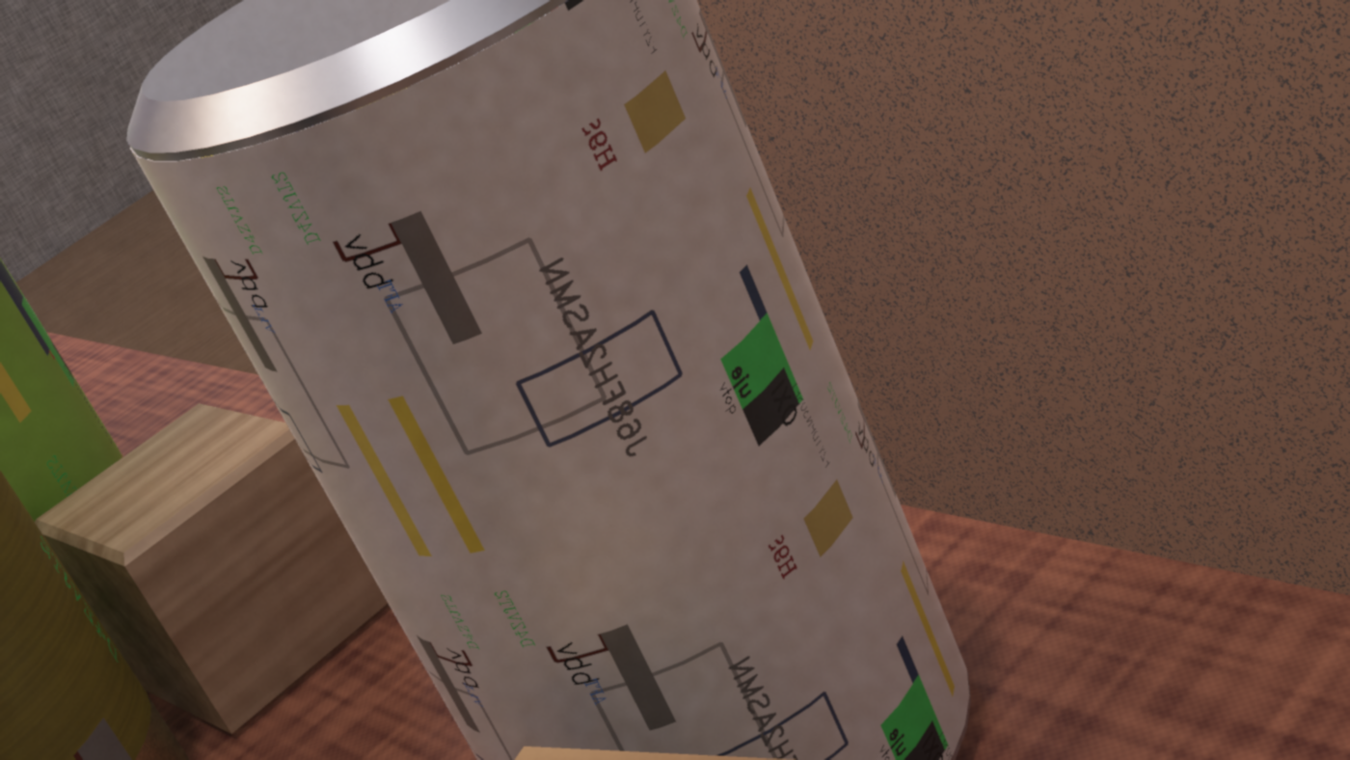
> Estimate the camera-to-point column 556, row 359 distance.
0.196 metres
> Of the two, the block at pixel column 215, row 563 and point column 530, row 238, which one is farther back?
The block at pixel column 215, row 563
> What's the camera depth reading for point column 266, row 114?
0.186 metres
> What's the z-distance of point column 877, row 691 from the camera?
0.228 metres
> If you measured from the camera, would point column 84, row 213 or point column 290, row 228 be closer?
Point column 290, row 228
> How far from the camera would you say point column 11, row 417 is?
0.341 metres
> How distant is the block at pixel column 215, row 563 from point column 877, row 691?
0.138 metres
